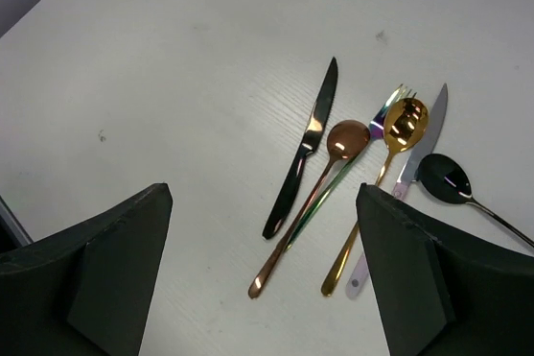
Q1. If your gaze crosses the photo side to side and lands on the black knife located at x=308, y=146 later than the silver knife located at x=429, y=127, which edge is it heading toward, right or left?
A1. left

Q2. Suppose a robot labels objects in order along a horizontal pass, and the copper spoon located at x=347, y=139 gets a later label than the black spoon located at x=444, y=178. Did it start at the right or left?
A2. right

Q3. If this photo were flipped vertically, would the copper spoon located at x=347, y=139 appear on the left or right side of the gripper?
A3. right

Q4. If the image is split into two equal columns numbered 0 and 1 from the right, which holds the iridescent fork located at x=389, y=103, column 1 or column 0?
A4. column 0

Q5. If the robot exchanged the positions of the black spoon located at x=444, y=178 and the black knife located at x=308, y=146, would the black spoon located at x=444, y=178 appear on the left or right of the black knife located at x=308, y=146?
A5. left

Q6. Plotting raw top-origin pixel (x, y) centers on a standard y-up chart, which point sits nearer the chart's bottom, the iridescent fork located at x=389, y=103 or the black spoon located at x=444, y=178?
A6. the iridescent fork

